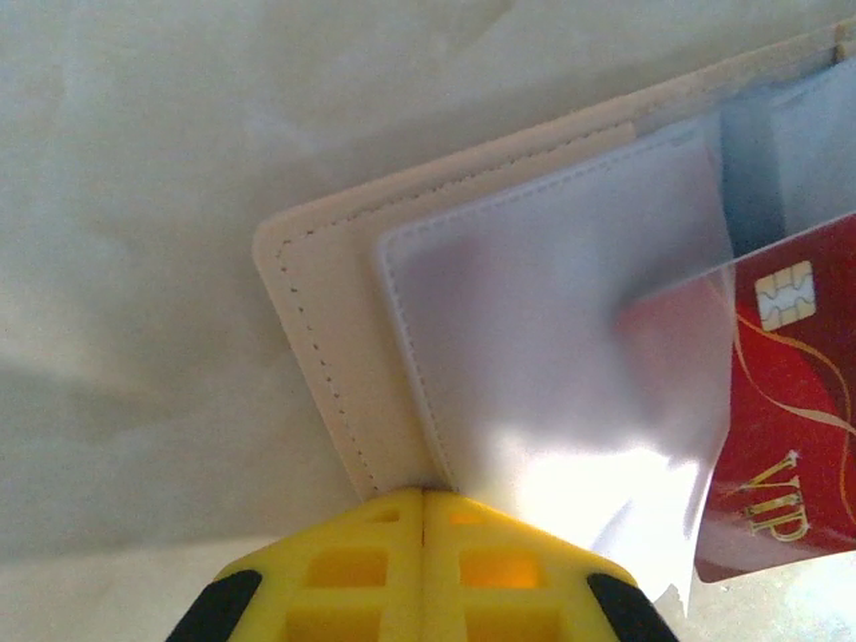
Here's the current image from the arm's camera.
Should the robot move its gripper left or right to get away from the credit card? left
To get the credit card onto the card holder at (328, 335), is the required image direction down or up? up
Which way across the photo must the card holder at (328, 335) be dragged so that it reaches the credit card? Answer right or left. right
Is advancing the gripper 20 millimetres too little to take its fingertips up to the credit card? Yes or no? No.
